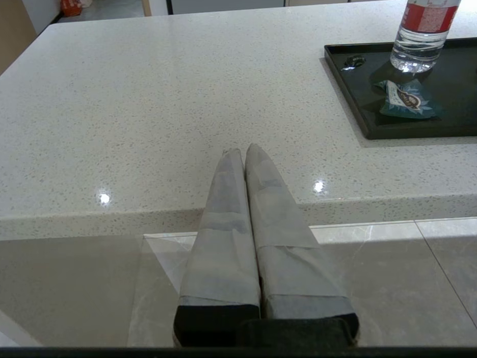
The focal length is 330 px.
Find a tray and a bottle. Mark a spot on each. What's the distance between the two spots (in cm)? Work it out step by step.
Tray: at (455, 81), depth ≈ 46.8 cm
Bottle: at (430, 9), depth ≈ 43.5 cm
Difference in the image plane ≈ 10.3 cm
Depth difference = 46.8 − 43.5 = 3.3 cm
Straight-line distance = √(difference in the image plane² + depth difference²) = √(10.3² + 3.3²) = 10.8 cm
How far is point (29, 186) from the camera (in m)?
0.376
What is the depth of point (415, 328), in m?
1.030
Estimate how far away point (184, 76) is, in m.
0.539
